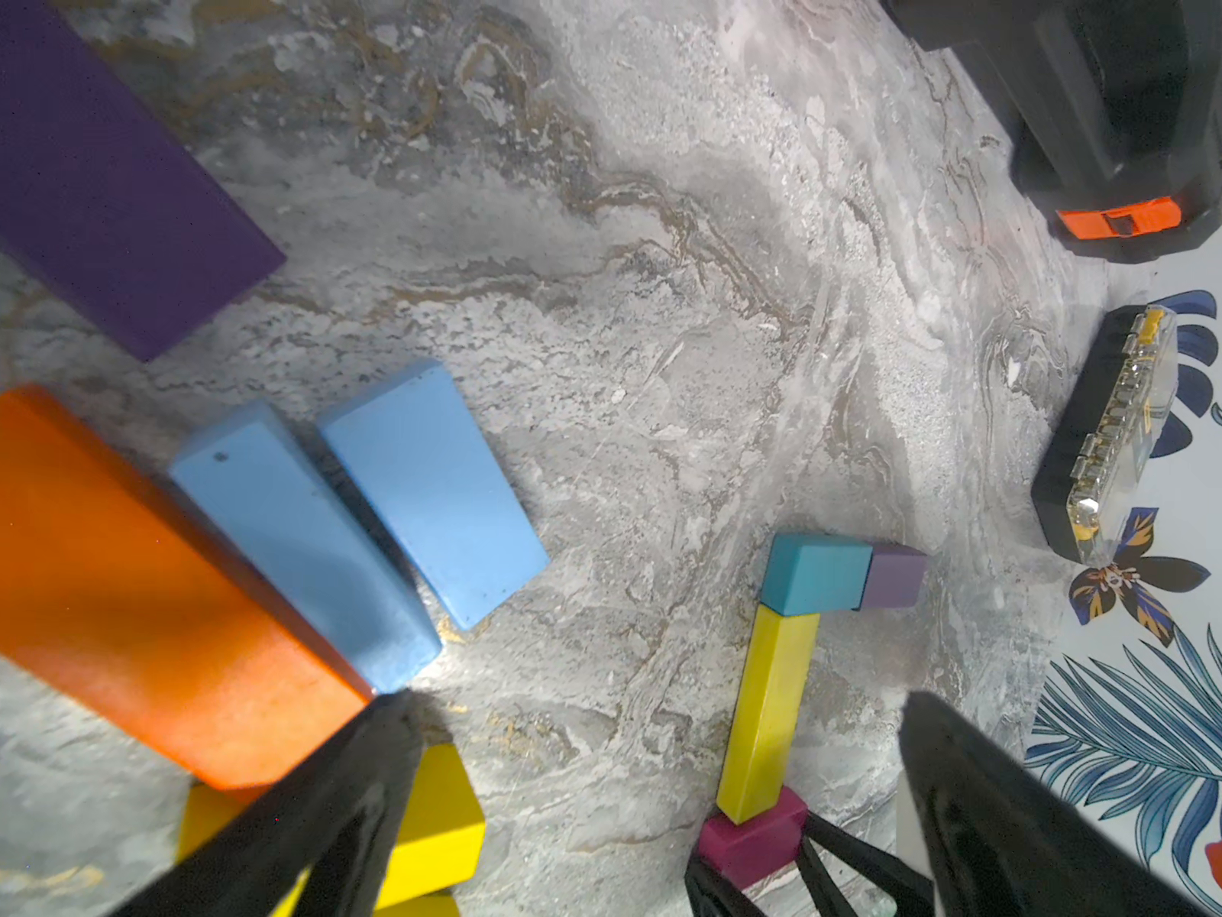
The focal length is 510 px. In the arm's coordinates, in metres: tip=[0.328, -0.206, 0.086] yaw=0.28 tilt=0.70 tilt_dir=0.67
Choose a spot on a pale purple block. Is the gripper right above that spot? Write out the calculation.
Pale purple block: pixel (893, 576)
Where the gripper would land: (527, 592)
Gap right in the picture ≈ 0.195 m
Gap up in the picture ≈ -0.056 m, after correcting for the viewing angle (in raw pixels, the point is above the landing spot)
Picture right, in the arm's axes = (cos(yaw), sin(yaw)) = (cos(0.28), sin(0.28)) = (0.961, 0.276)
Picture up, in the arm's axes = (-sin(yaw), cos(yaw)) = (-0.276, 0.961)
Move = gap right × picture right + gap up × picture up = 0.195 × (0.961, 0.276) + (-0.056) × (-0.276, 0.961) = (0.203, 0.000) m
Goal = tip + move = (0.328, -0.206) + (0.203, 0.000) = (0.531, -0.206) m
Length of the move = √(0.203² + 0.000²) = 0.203 m
Lined up (within 0.02 m)? 0.203 ≥ 0.02, so no
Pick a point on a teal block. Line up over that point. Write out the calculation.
Teal block: pixel (816, 574)
Where the gripper would land: (527, 592)
Gap right in the picture ≈ 0.130 m
Gap up in the picture ≈ -0.035 m, after correcting for the viewing angle (in raw pixels, the point is above the landing spot)
Picture right, in the arm's axes = (cos(yaw), sin(yaw)) = (cos(0.28), sin(0.28)) = (0.961, 0.276)
Picture up, in the arm's axes = (-sin(yaw), cos(yaw)) = (-0.276, 0.961)
Move = gap right × picture right + gap up × picture up = 0.130 × (0.961, 0.276) + (-0.035) × (-0.276, 0.961) = (0.135, 0.002) m
Goal = tip + move = (0.328, -0.206) + (0.135, 0.002) = (0.463, -0.204) m
Length of the move = √(0.135² + 0.002²) = 0.135 m
Lined up already (within 0.02 m)? 0.135 ≥ 0.02, so no
